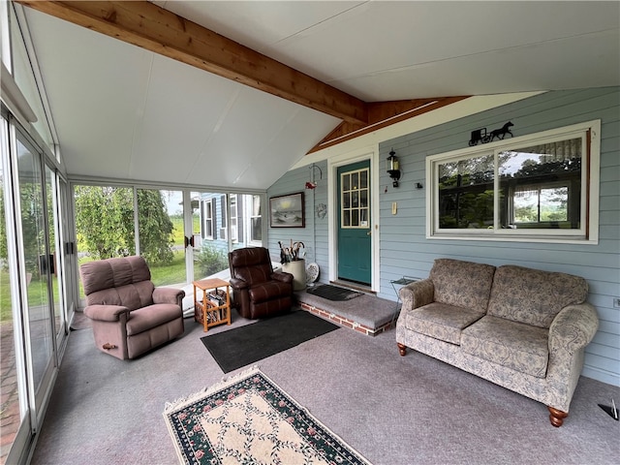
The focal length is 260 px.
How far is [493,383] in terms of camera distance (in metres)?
2.16

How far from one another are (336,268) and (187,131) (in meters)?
3.25

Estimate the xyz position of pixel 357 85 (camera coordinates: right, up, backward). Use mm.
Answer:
(568, 1739, -3094)

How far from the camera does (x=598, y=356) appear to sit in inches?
90.6

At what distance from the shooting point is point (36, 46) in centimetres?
203

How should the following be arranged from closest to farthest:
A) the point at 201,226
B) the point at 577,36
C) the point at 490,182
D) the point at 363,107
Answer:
the point at 577,36, the point at 490,182, the point at 363,107, the point at 201,226

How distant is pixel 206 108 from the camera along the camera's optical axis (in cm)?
319

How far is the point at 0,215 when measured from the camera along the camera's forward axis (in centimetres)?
150

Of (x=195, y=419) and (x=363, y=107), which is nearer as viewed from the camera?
(x=195, y=419)

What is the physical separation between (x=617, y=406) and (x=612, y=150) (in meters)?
2.01

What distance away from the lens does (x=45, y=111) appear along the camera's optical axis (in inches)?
105

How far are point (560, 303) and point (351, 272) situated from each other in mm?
2792

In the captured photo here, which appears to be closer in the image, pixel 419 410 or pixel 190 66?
pixel 419 410

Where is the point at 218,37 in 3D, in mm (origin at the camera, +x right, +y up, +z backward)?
(-782, 1668, -2230)

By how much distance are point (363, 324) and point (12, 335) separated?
9.83ft

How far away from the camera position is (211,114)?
10.9 feet

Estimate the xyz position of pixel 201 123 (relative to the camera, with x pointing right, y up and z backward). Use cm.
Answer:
(-142, 143, -344)

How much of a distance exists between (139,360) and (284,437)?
189 cm

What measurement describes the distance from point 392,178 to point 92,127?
3.83 m

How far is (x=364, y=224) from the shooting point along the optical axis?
4.38 m

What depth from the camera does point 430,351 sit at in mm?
2432

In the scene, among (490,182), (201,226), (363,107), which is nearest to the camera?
(490,182)

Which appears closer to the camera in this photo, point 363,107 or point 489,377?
point 489,377
